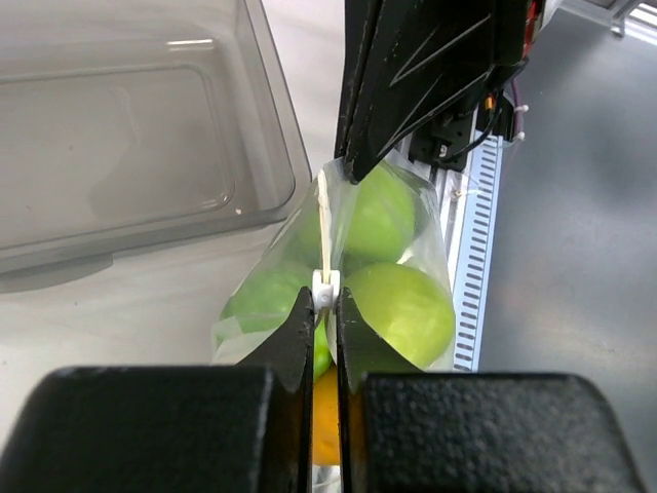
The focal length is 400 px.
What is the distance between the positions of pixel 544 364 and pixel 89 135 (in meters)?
0.54

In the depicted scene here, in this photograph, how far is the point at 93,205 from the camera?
38.7 cm

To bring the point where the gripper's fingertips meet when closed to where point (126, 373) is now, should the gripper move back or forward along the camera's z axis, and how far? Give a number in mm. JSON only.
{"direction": "back", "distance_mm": 115}

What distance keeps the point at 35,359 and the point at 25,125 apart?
234mm

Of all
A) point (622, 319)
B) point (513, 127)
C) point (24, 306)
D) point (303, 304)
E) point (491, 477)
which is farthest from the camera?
point (513, 127)

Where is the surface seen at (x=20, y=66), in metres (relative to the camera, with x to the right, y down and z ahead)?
(-0.323, -0.190, 0.411)

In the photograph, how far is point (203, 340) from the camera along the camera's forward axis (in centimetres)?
36.8

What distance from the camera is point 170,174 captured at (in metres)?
0.41

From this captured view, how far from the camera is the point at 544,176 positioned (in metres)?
0.51

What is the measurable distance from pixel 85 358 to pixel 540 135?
0.58 meters

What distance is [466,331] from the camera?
0.42m

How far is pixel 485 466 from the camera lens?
0.03 meters

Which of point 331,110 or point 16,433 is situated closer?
point 16,433

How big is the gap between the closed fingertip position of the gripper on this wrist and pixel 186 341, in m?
0.26

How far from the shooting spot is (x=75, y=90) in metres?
0.42

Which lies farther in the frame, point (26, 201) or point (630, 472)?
point (26, 201)

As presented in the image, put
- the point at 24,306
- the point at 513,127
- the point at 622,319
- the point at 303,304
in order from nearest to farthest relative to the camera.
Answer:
the point at 303,304 → the point at 24,306 → the point at 622,319 → the point at 513,127

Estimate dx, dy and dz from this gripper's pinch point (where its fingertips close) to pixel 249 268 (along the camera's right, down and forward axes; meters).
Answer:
(-0.080, 0.001, 0.248)

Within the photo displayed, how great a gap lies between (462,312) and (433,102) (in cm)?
31.4

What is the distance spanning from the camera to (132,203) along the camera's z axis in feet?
1.30

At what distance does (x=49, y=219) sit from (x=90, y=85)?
156mm

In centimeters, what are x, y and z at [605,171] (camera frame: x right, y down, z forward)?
(36.6, -10.5, 53.2)

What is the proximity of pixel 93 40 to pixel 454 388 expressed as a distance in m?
0.54

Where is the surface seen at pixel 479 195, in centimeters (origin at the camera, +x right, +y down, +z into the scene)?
(17.7, -6.5, 47.8)

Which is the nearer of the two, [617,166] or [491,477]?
[491,477]

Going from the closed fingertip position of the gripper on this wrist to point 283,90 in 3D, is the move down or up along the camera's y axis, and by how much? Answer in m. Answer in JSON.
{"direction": "up", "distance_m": 0.163}

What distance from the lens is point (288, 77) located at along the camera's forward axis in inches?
18.89
